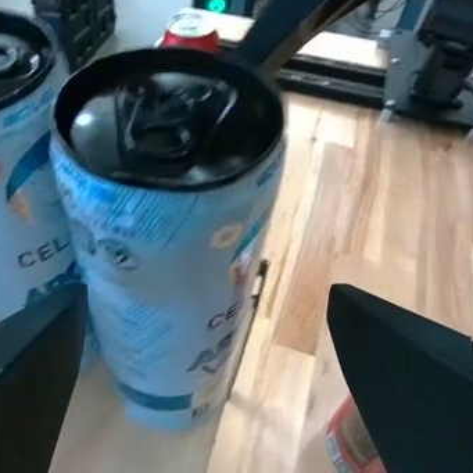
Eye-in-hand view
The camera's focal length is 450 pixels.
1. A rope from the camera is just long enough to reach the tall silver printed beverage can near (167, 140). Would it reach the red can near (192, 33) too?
no
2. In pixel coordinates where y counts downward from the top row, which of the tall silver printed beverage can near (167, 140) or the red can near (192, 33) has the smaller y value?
the red can
